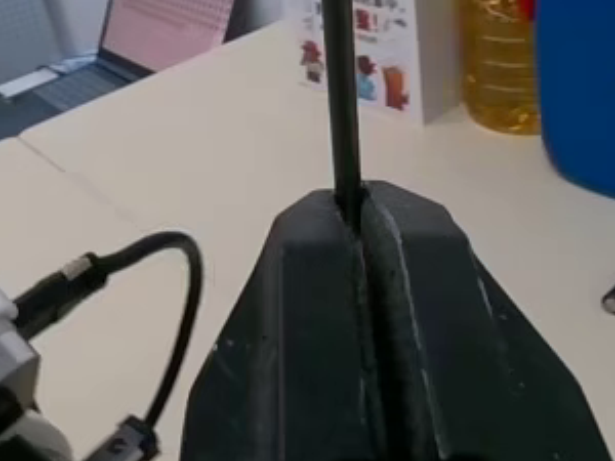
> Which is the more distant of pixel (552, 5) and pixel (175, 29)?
Pixel (175, 29)
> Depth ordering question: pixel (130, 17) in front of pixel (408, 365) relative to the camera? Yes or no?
No
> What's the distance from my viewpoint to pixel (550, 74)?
54.1 cm
